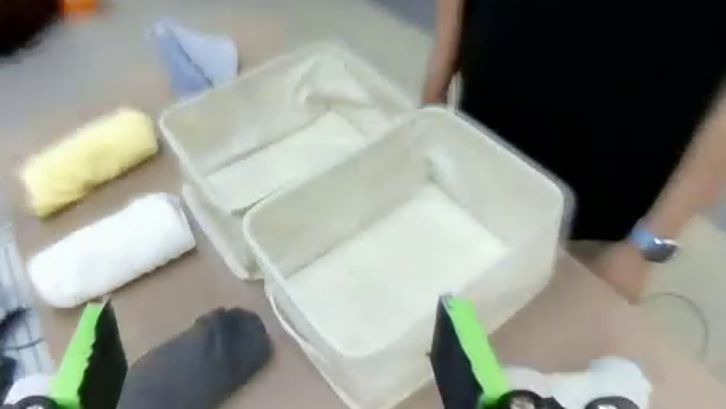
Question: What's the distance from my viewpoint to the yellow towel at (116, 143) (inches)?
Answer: 34.1 in

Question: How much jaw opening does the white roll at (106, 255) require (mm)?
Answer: 86 mm

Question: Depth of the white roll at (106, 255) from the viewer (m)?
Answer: 0.696 m

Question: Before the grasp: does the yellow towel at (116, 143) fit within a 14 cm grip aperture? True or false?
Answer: true

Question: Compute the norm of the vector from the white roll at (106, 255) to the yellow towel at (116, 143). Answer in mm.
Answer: 224 mm

